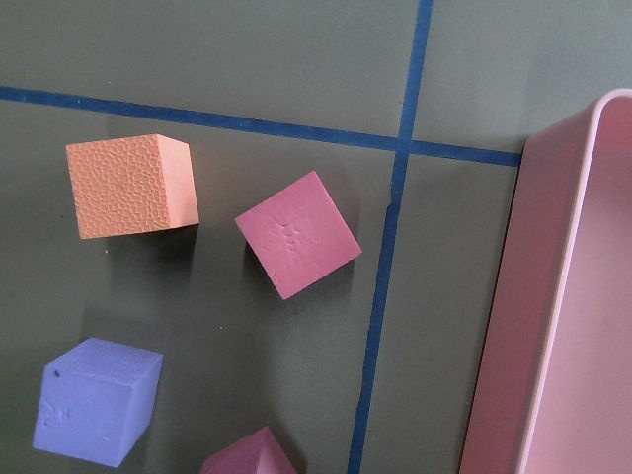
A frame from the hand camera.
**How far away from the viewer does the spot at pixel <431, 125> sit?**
33.8 cm.

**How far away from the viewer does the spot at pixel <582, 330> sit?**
34.9 cm.

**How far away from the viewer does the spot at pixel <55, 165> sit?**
34.7 cm.

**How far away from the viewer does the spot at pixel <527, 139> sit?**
33.3 cm.

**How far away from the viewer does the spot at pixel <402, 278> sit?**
35.0 cm.

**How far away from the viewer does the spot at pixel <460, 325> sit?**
35.3 cm.

